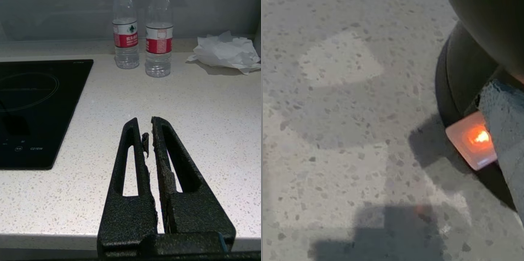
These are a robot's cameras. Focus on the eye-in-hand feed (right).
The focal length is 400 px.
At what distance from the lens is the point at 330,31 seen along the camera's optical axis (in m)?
0.214

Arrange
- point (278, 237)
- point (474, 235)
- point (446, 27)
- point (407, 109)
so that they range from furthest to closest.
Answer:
point (446, 27) → point (407, 109) → point (474, 235) → point (278, 237)

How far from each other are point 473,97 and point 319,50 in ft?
0.280

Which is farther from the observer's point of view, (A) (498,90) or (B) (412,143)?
(B) (412,143)

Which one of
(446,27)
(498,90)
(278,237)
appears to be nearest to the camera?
(498,90)

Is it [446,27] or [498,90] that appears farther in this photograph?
[446,27]

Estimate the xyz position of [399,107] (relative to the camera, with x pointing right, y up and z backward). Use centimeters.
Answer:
(0.2, 1.1, -19.9)

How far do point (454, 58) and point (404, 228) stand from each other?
7.7 cm

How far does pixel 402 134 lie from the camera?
191mm

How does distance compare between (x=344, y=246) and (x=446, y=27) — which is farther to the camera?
(x=446, y=27)

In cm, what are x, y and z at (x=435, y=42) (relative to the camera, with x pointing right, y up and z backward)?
(2.2, 4.8, -22.4)

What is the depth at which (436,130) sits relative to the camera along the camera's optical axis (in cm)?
19.7

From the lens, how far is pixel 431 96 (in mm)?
206

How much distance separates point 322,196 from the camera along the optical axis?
6.57 inches

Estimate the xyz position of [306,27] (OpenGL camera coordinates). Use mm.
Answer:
(-47, 57, -212)

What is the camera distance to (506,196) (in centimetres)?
18.3

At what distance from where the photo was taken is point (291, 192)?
16.5 centimetres

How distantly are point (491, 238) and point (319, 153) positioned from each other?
3.10 inches

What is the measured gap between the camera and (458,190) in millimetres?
184

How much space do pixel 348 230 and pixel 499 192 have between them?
0.067 m

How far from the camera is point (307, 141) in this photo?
17.8cm

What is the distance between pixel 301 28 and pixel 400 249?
0.125 meters
